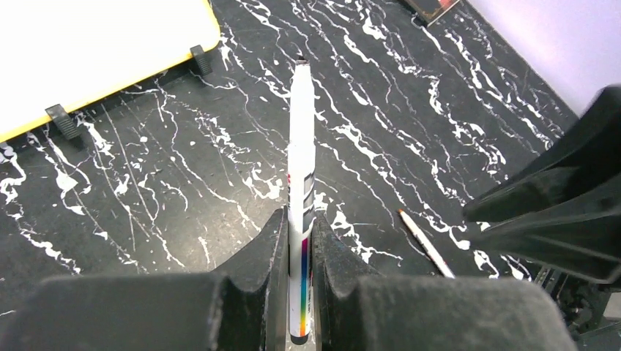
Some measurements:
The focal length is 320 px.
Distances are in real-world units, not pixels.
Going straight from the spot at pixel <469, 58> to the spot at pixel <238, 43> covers 38 cm.
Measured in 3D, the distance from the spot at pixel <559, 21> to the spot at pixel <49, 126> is 75 cm.
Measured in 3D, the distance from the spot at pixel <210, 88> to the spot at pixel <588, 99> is 66 cm.
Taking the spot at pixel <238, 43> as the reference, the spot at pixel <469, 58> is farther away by 12 cm.
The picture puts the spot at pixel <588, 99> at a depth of 57 cm.
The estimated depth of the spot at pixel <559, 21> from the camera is 53 cm.
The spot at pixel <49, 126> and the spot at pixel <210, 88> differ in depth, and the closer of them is the spot at pixel <49, 126>.
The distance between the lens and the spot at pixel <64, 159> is 30 cm.
